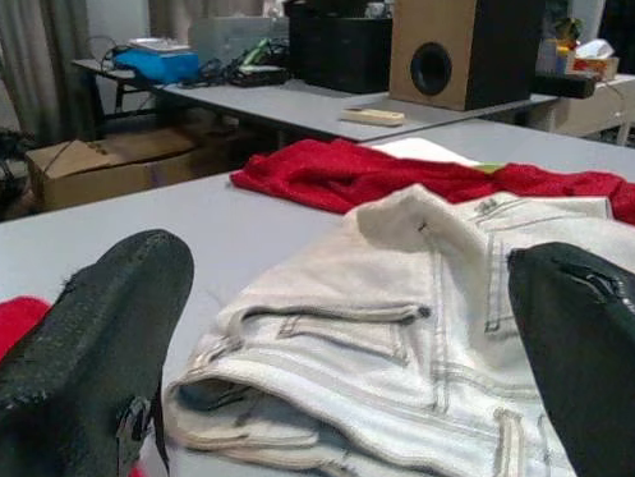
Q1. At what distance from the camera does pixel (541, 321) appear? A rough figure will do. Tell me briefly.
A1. The photo places pixel (541, 321) at a depth of 9 cm.

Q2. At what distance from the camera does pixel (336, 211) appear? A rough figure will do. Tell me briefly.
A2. The photo places pixel (336, 211) at a depth of 56 cm.

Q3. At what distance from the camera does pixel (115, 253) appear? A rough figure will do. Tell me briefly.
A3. The photo places pixel (115, 253) at a depth of 8 cm.

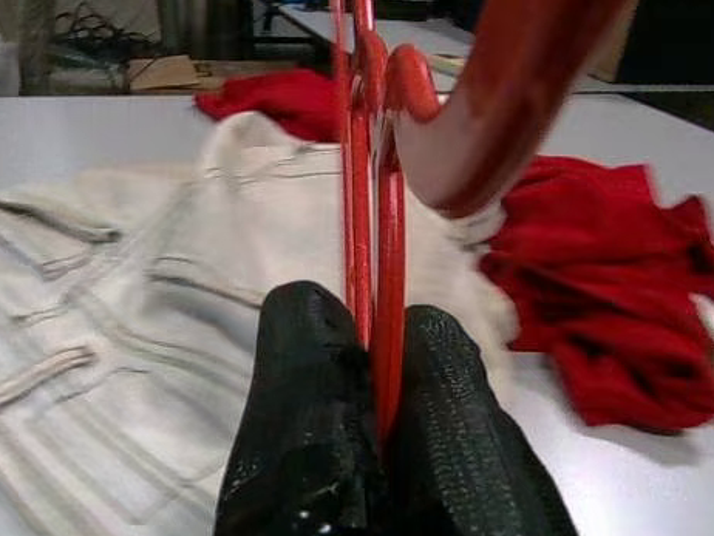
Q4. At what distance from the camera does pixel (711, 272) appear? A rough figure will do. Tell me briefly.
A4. The photo places pixel (711, 272) at a depth of 35 cm.

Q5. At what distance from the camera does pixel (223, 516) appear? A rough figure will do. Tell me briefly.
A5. The photo places pixel (223, 516) at a depth of 6 cm.

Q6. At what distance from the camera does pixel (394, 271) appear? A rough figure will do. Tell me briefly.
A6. The photo places pixel (394, 271) at a depth of 7 cm.

